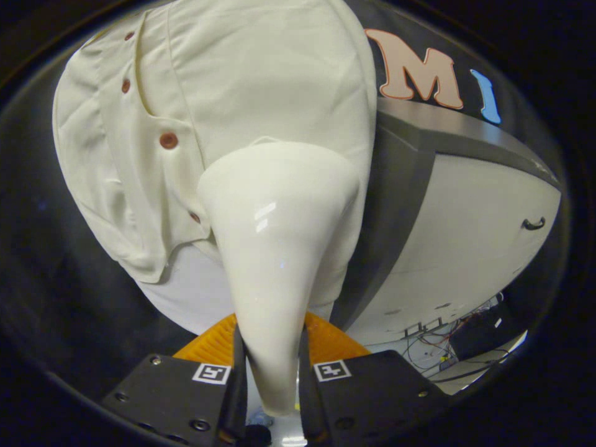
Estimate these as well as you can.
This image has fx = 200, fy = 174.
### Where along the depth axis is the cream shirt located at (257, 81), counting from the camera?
0.095 metres

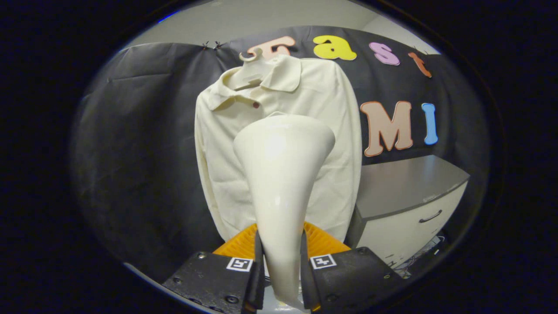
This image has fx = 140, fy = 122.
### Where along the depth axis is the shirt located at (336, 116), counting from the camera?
0.260 metres

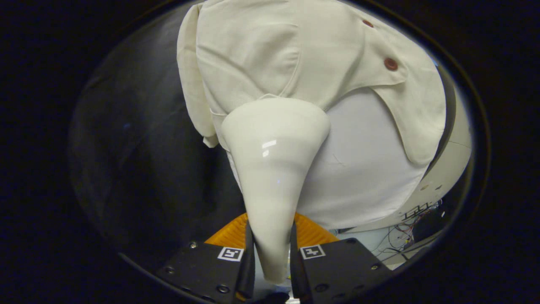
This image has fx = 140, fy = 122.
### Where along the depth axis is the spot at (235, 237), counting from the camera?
0.086 metres

